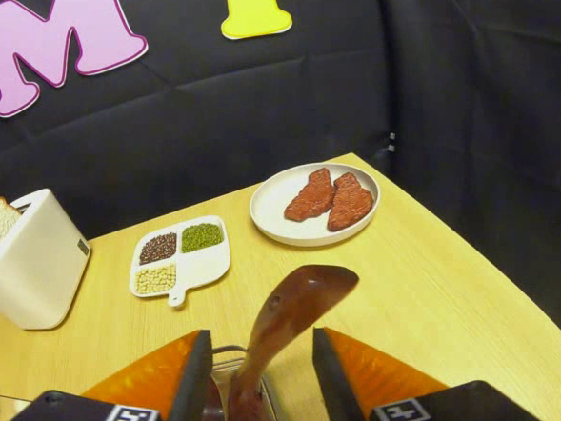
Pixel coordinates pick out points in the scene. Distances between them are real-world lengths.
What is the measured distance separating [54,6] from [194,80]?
37.1 centimetres

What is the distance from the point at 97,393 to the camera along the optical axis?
0.073m

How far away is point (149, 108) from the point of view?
53.3 centimetres

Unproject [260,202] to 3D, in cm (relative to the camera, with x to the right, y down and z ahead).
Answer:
(-3.1, -1.4, 48.0)

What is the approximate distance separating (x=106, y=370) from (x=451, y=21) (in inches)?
36.83

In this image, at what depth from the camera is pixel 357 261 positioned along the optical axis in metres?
0.364

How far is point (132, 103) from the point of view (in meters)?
0.514

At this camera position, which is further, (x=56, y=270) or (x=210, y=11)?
(x=210, y=11)

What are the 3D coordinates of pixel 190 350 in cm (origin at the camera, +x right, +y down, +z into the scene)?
(-3.8, 7.1, 11.9)

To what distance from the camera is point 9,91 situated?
1.248 ft

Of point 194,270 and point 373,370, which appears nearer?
point 373,370

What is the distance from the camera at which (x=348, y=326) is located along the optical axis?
0.957ft

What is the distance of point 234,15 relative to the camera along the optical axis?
1.626 ft

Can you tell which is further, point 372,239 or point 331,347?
point 372,239

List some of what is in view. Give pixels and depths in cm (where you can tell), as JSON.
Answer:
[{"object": "spoon", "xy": [282, 335]}, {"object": "table", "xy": [455, 326], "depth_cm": 25.5}]

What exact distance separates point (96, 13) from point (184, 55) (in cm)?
21.7

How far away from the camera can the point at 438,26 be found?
0.509 m

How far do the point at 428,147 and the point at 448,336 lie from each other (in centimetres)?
62.3
